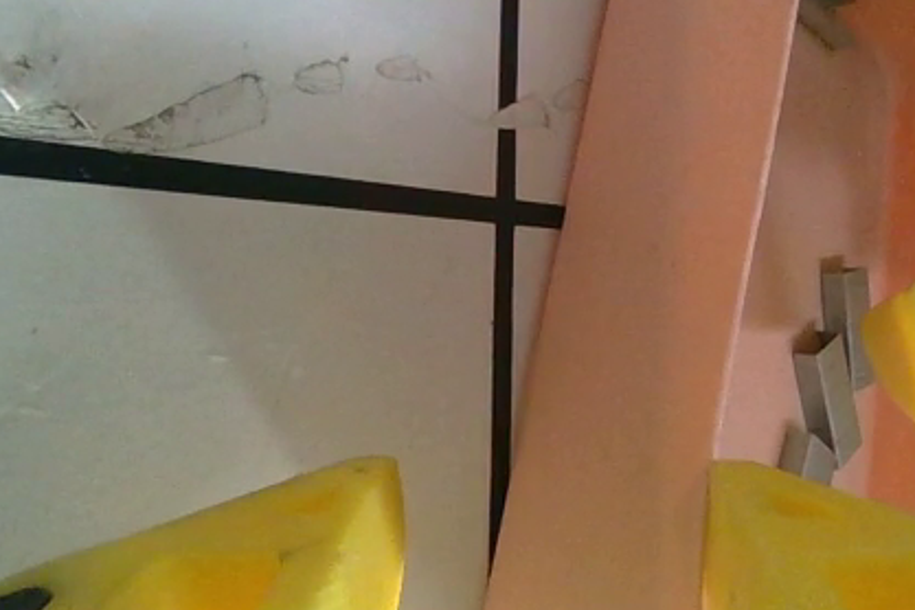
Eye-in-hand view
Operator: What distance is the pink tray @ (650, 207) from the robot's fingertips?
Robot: 0.045 m
